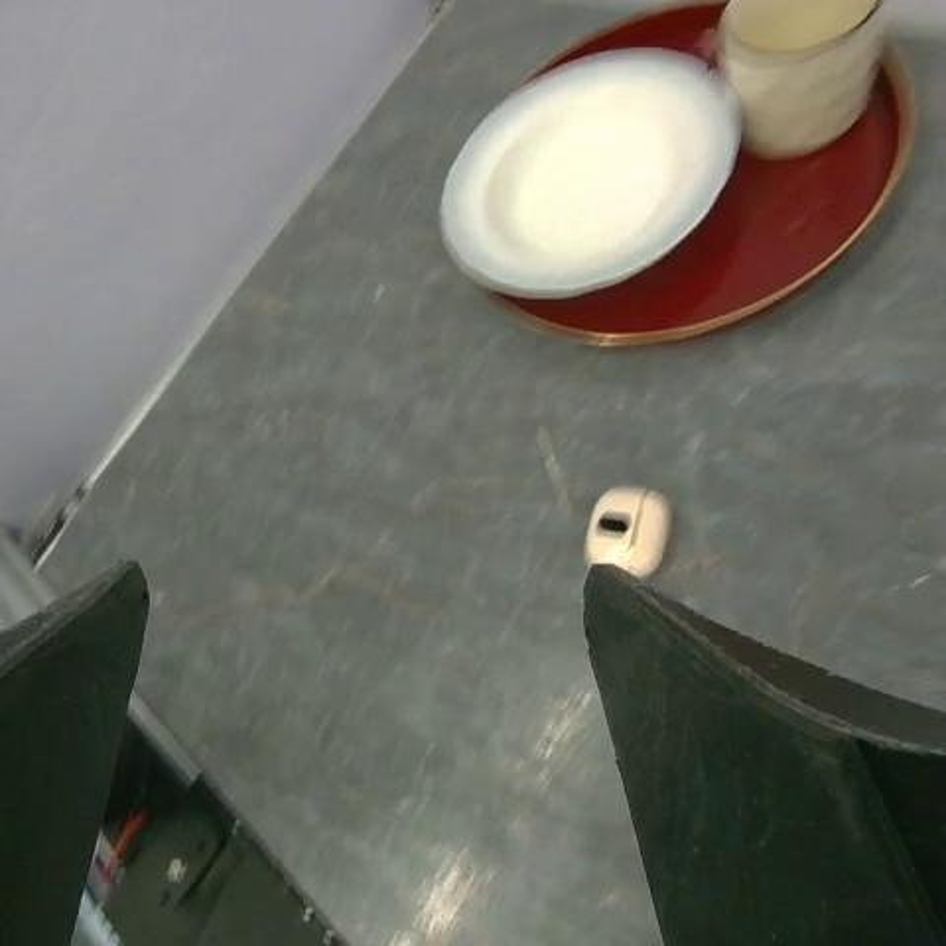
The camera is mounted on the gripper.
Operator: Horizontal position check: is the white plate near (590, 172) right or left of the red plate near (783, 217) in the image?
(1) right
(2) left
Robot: (2) left
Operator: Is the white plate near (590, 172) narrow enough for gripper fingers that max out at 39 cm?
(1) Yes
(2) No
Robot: (1) Yes
